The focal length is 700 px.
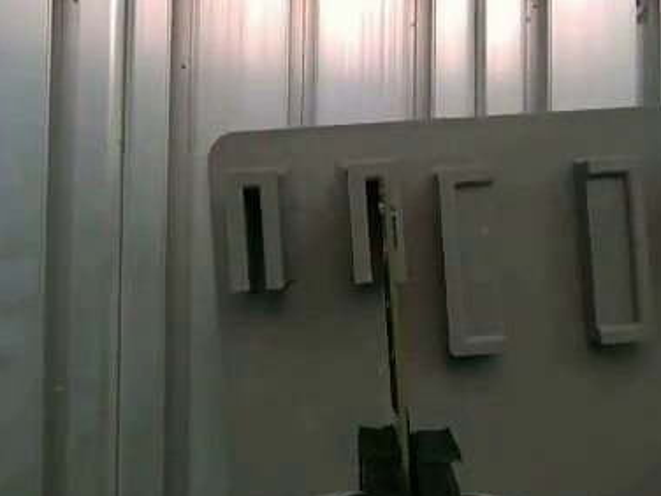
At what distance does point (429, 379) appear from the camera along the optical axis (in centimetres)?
22.8

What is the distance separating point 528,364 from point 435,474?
102 millimetres

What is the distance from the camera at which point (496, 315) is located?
219 millimetres

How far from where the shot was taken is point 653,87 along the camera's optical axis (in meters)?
0.233

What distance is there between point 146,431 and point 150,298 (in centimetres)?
4.4

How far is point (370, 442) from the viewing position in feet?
0.499

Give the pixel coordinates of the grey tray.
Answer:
[538, 447]

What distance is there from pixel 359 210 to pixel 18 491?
14.6 cm

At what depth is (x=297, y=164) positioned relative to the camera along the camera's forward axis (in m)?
0.225

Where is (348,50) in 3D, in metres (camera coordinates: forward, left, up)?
(0.232, -0.006, 0.067)

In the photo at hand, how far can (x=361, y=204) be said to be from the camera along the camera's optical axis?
213 millimetres

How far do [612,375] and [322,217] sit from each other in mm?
108

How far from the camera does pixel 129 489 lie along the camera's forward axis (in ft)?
0.782

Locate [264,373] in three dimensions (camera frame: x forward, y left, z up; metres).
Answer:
(0.230, 0.021, -0.040)

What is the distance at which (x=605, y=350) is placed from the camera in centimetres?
22.7
